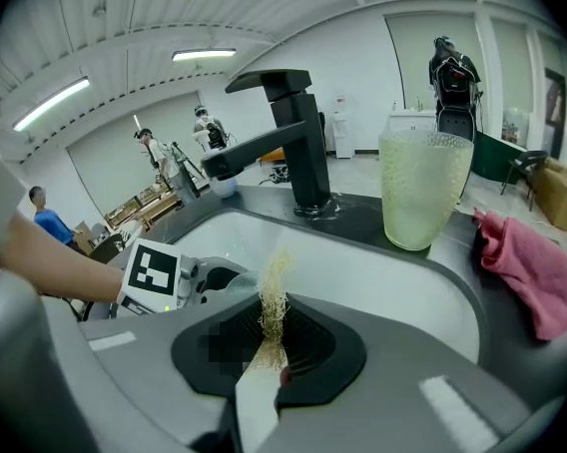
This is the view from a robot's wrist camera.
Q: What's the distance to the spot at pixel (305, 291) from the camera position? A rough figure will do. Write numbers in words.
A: Fifteen centimetres
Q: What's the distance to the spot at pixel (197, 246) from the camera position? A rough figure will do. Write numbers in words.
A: Twenty-six centimetres
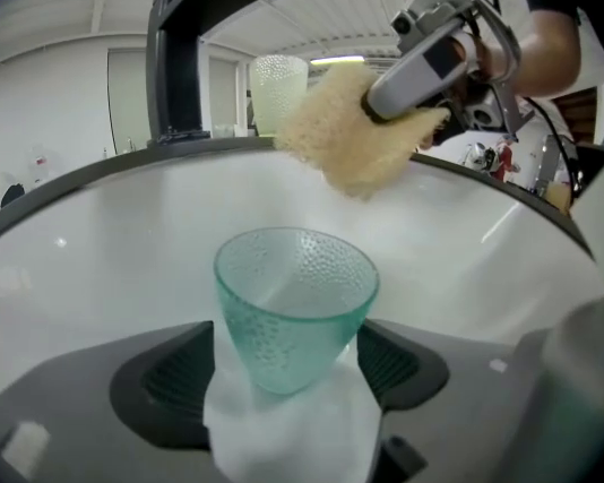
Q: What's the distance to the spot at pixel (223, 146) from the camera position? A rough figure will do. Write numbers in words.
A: Twelve centimetres
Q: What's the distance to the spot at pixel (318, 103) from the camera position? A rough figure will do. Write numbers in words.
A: Nine centimetres
